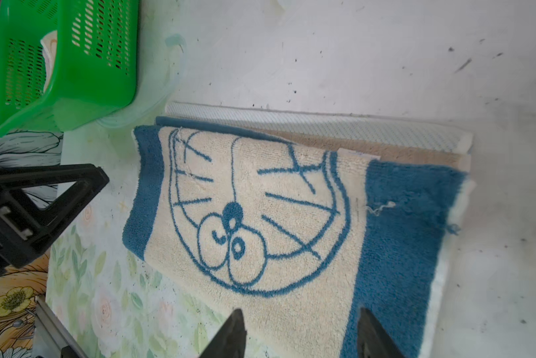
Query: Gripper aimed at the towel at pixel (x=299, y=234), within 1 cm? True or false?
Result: False
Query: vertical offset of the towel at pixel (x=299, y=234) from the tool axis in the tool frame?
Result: 2.1 cm down
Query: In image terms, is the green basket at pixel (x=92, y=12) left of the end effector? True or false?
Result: True
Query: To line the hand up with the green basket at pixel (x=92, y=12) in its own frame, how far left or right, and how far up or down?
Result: 26.8 cm to the left / 15.6 cm up
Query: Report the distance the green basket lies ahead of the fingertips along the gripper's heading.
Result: 30.1 cm
